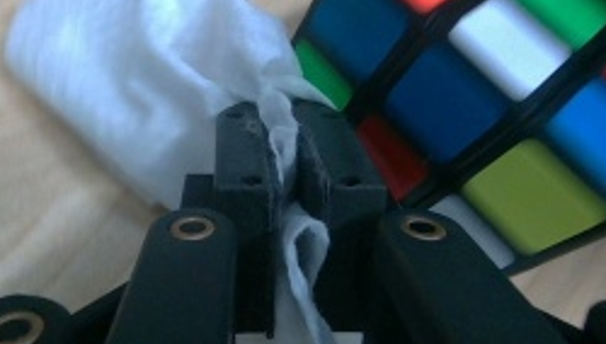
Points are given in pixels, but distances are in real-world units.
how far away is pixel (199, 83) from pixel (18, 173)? 1.7 inches
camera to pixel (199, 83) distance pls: 3.5 inches
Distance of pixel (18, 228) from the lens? 3.8 inches
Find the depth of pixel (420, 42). 3.3 inches
